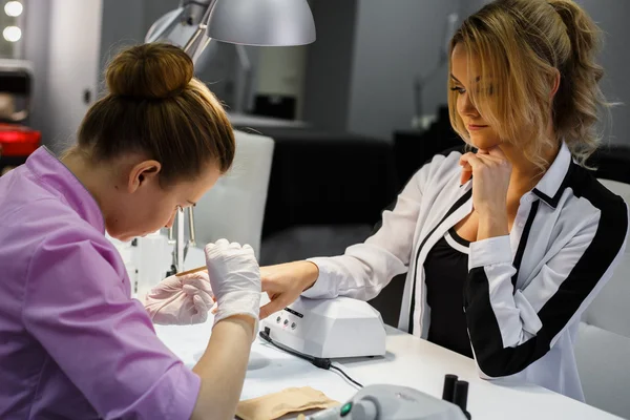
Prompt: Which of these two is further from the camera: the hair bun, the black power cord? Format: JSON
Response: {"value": "black power cord"}

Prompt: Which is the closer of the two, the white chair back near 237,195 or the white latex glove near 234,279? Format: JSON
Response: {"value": "white latex glove"}

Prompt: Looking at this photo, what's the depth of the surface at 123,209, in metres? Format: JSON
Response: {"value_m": 1.75}

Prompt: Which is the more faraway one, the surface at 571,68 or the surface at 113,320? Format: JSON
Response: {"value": "surface at 571,68"}

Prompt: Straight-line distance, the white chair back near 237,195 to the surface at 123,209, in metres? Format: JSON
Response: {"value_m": 1.38}

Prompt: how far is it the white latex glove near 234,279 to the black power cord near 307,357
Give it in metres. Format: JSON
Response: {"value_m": 0.35}

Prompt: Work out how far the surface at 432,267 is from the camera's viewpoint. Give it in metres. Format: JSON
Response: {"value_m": 2.36}

